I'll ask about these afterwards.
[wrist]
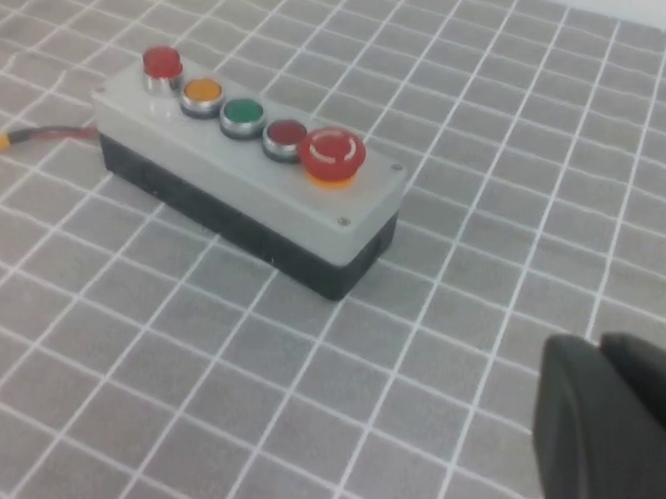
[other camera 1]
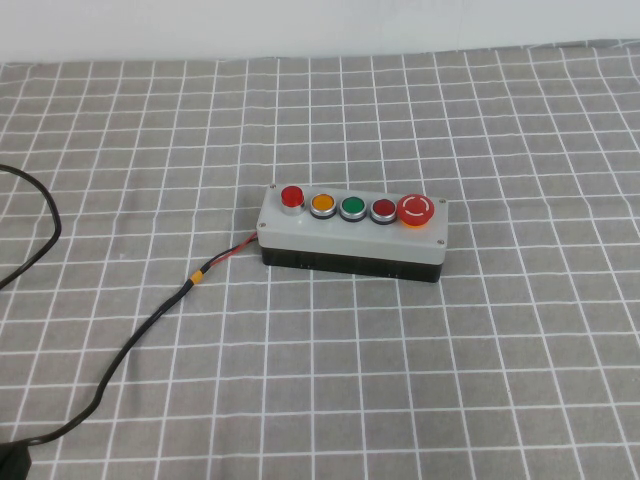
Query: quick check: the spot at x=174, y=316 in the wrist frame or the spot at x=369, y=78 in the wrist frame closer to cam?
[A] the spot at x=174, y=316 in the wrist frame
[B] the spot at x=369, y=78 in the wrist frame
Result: A
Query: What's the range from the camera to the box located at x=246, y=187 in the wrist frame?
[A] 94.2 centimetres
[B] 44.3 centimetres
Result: B
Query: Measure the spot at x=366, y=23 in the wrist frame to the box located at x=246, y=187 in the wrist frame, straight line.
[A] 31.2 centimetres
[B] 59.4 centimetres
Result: A
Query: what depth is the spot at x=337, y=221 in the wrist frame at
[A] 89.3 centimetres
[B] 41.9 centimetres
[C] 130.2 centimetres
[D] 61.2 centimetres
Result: B
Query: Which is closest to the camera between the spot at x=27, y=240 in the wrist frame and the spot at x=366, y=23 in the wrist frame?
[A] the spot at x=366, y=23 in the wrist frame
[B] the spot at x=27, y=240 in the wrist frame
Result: B
